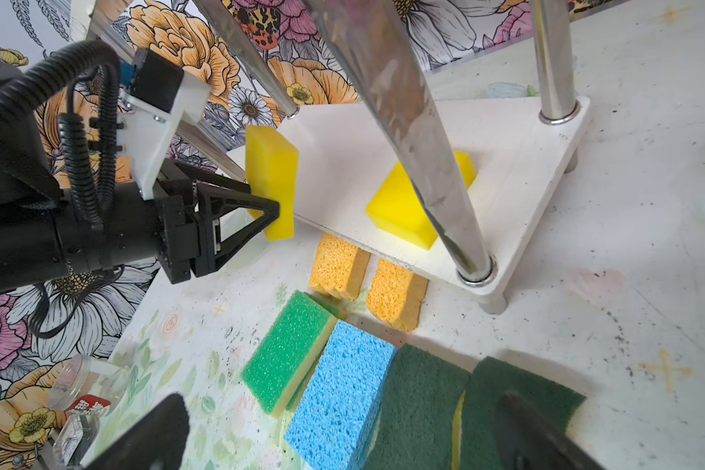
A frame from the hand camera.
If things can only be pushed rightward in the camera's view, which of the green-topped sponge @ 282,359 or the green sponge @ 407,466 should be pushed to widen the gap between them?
the green sponge

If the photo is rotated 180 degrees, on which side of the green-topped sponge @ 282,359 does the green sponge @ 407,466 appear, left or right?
left

